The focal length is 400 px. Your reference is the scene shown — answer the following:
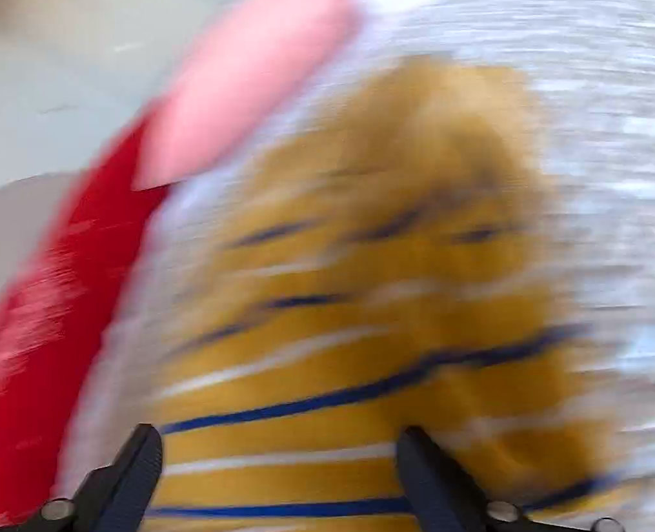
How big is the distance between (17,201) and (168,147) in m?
1.399

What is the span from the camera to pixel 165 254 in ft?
1.884

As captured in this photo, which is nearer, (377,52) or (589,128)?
(589,128)

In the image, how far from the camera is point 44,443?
19.20 inches

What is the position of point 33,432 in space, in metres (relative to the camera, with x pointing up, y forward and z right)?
(-0.260, 0.478, -0.479)

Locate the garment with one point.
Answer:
[382, 332]

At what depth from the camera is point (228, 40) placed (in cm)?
44.4

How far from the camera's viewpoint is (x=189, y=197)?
2.160ft

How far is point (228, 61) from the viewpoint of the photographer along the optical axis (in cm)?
45.1

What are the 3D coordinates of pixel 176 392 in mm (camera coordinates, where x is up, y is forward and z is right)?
(-56, 164, -68)

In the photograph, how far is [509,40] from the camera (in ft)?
0.735

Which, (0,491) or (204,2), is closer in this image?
(0,491)

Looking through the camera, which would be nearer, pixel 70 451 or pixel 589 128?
pixel 589 128

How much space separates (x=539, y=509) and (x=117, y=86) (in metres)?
2.586

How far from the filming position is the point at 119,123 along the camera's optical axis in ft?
6.585

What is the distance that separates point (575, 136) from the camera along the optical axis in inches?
5.89

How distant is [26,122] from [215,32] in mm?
1774

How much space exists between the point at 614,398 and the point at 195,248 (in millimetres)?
461
